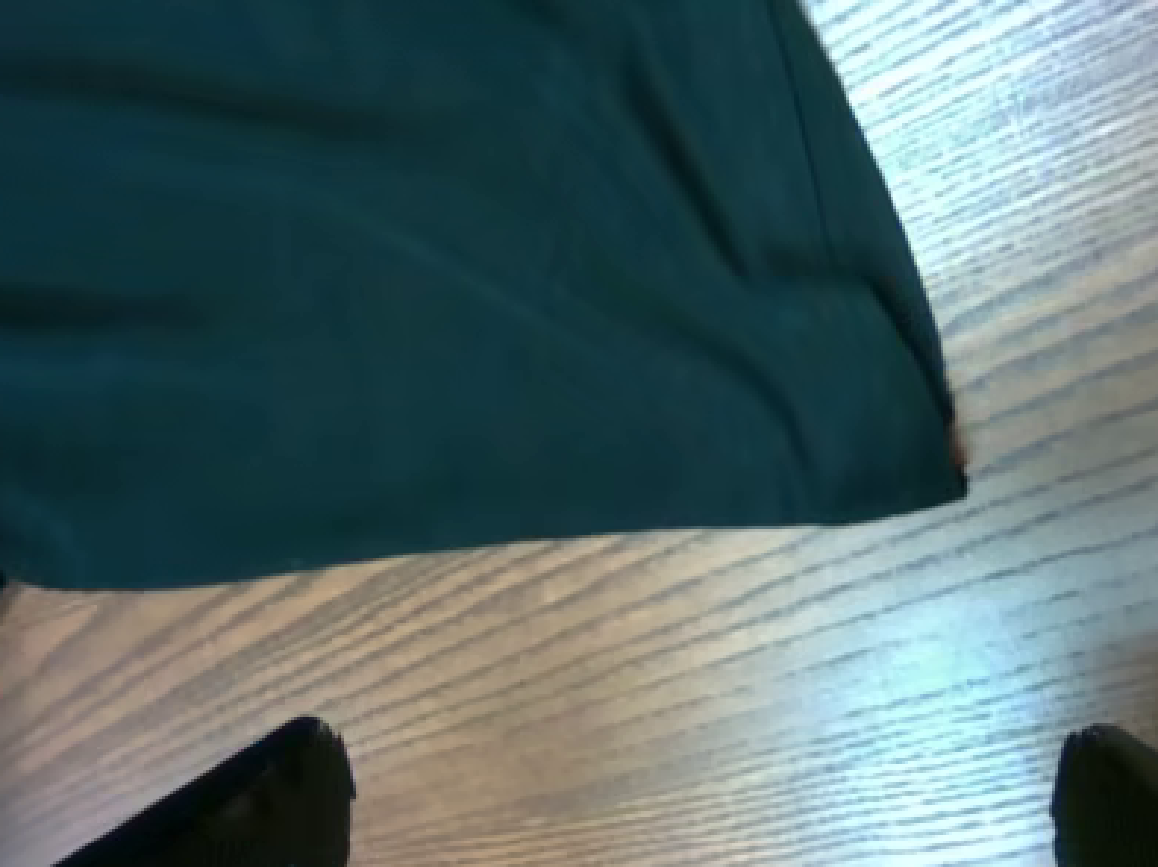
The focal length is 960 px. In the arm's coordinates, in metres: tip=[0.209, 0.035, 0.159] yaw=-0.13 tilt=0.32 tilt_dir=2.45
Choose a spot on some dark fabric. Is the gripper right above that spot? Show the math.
Dark fabric: pixel (339, 239)
Where the gripper would land: (878, 401)
Offset right in the picture ≈ -0.162 m
Offset up in the picture ≈ 0.038 m
Picture right, in the arm's axes = (cos(yaw), sin(yaw)) = (cos(-0.13), sin(-0.13)) = (0.992, -0.130)
Picture up, in the arm's axes = (-sin(yaw), cos(yaw)) = (0.130, 0.992)
Move = offset right × picture right + offset up × picture up = -0.162 × (0.992, -0.130) + 0.038 × (0.130, 0.992) = (-0.156, 0.059) m
Target = tip + move = (0.209, 0.035) + (-0.156, 0.059) = (0.053, 0.094) m
Length of the move = √((-0.156)² + 0.059²) = 0.167 m
Lined up (within 0.02 m)? 0.167 ≥ 0.02, so no
